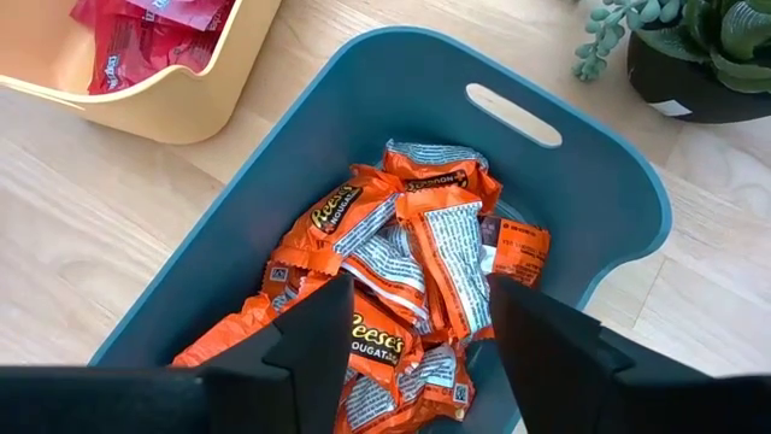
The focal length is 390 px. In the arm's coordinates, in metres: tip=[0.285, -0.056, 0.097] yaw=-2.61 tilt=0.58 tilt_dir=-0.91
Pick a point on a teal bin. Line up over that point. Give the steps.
Teal bin: at (601, 181)
Where the gripper would land: (423, 293)
Offset right in the picture ≈ 0.072 m
Offset up in the picture ≈ 0.044 m
Picture right, in the arm's axes = (cos(yaw), sin(yaw)) = (cos(-2.61), sin(-2.61)) = (-0.862, -0.507)
Picture up, in the arm's axes = (-sin(yaw), cos(yaw)) = (0.507, -0.862)
Move = offset right · picture right + offset up · picture up = 0.072 · (-0.862, -0.507) + 0.044 · (0.507, -0.862) = (-0.040, -0.074) m
Target = tip + move = (0.285, -0.056) + (-0.040, -0.074) = (0.245, -0.130) m
Distance to move = √((-0.040)² + (-0.074)²) = 0.084 m
Lined up already (within 0.02 m)? 0.084 ≥ 0.02, so no
